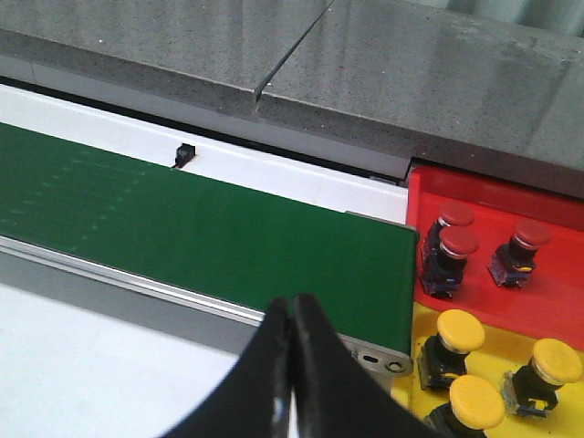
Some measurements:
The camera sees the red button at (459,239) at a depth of 44 cm.
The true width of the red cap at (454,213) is 4 cm.
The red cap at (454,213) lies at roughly 47 cm from the camera.
